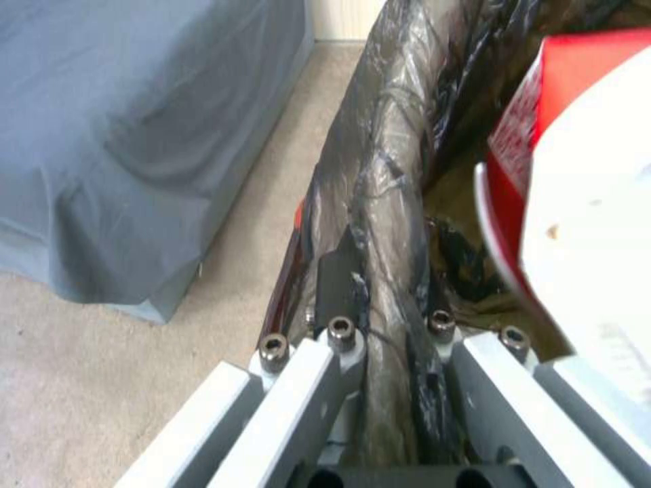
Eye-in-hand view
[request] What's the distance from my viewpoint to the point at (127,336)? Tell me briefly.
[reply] Depth: 579 mm.
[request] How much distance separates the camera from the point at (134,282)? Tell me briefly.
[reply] Roughly 437 mm from the viewpoint.
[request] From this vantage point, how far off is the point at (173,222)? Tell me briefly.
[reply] It's roughly 444 mm from the lens.
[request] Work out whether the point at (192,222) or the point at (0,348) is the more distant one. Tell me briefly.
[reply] The point at (0,348) is more distant.
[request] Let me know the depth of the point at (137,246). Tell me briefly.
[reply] 417 mm or so.
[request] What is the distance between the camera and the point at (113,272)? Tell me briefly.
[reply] Approximately 416 mm.
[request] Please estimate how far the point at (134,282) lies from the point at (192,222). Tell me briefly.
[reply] Approximately 96 mm.
